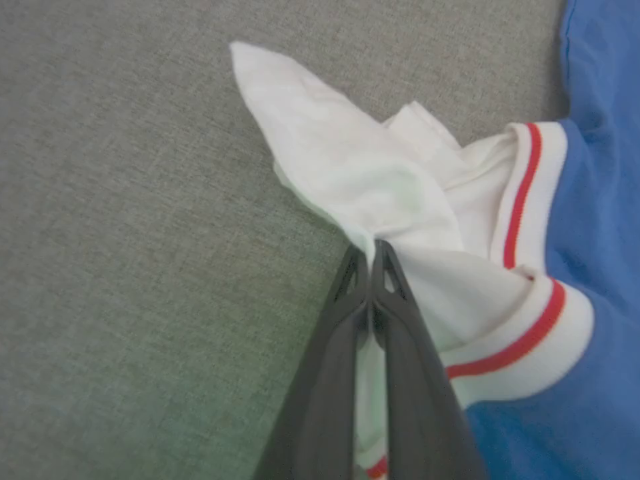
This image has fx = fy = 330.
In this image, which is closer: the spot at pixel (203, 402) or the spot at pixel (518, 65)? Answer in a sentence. Comparing the spot at pixel (203, 402) and the spot at pixel (518, 65), the smaller distance from the camera belongs to the spot at pixel (203, 402).
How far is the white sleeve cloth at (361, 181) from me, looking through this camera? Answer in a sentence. From the viewpoint of this photo, the white sleeve cloth at (361, 181) is 10.5 cm away.
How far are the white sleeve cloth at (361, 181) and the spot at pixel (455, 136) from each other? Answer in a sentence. The straight-line distance between the white sleeve cloth at (361, 181) and the spot at pixel (455, 136) is 4.9 cm.
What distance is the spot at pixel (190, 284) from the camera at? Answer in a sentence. Seen from the camera, the spot at pixel (190, 284) lies at a depth of 10.9 cm.
